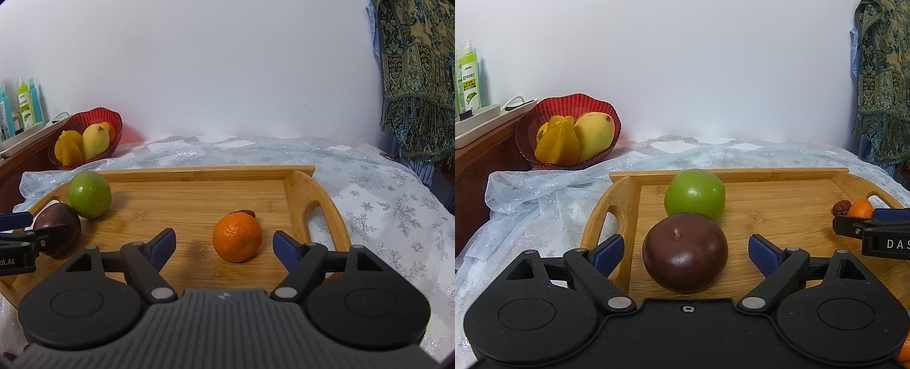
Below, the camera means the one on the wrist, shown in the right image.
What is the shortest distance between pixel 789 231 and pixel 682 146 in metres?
0.325

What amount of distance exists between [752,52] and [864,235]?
0.518 m

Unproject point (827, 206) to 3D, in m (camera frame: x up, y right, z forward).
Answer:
(-0.030, 0.191, 0.256)

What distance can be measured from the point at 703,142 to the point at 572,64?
388 millimetres

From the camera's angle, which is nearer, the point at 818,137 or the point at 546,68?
the point at 546,68

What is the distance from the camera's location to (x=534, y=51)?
0.426 m

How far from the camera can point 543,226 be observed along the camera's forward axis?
23.5cm

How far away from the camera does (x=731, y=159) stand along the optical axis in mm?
412

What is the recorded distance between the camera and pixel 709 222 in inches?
6.79

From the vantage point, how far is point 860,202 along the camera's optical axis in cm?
19.7

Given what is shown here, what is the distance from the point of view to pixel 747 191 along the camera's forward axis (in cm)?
28.9

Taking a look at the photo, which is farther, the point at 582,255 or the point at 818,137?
the point at 818,137

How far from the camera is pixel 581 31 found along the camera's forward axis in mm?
425

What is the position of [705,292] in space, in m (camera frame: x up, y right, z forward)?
(-0.084, 0.017, 0.164)

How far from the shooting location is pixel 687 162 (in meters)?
0.396

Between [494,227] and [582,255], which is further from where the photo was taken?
[494,227]

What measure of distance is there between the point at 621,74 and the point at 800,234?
0.505 m

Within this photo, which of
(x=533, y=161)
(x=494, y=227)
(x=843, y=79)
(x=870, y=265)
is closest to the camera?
(x=870, y=265)

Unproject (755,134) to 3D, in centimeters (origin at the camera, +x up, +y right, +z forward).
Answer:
(13.9, 20.4, 60.2)

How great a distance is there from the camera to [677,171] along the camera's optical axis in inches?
11.99

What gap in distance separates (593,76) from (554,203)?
36.8 cm

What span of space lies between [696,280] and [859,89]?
730mm

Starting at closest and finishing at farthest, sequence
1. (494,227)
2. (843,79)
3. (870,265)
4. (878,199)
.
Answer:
(870,265) < (494,227) < (878,199) < (843,79)
